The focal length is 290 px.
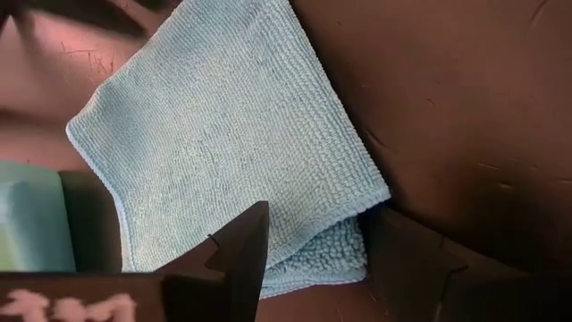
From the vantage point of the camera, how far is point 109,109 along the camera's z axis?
0.165m

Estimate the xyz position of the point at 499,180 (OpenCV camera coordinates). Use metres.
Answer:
(0.058, 0.005, 0.079)

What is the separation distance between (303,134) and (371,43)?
3.9 centimetres

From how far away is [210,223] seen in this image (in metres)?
0.130

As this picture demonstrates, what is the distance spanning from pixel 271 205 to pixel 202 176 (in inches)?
1.62

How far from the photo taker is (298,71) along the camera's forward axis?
11.1 cm

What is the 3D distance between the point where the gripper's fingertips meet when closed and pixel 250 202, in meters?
0.028

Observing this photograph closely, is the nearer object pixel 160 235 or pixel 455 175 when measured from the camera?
pixel 455 175

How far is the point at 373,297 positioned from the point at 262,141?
0.229 ft

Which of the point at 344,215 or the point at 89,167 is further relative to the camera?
the point at 89,167

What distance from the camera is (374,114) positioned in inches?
3.83

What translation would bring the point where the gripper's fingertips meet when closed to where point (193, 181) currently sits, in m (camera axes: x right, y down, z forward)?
(-0.055, -0.010, 0.029)

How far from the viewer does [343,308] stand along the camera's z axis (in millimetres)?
100

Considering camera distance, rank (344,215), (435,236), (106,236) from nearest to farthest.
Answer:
(435,236)
(344,215)
(106,236)

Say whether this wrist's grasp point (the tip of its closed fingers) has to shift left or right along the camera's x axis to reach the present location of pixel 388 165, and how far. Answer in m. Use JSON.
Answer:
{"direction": "right", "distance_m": 0.022}

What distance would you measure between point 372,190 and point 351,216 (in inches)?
0.45

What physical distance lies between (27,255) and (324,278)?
191 mm

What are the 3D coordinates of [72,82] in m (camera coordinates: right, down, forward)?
(-0.148, -0.055, 0.198)

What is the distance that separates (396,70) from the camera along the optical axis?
0.094m

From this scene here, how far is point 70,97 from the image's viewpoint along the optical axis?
0.199 metres

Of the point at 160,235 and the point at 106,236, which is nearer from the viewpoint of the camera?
the point at 160,235

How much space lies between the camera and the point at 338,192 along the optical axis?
0.098 metres

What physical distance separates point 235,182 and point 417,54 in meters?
0.084

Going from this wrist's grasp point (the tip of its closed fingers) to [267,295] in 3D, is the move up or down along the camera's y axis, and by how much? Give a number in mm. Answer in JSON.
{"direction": "down", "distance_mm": 33}

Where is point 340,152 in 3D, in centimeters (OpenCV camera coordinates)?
(1.8, -0.4, 10.0)

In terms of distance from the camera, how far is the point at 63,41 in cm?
20.6

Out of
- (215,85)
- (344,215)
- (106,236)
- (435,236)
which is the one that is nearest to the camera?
(435,236)
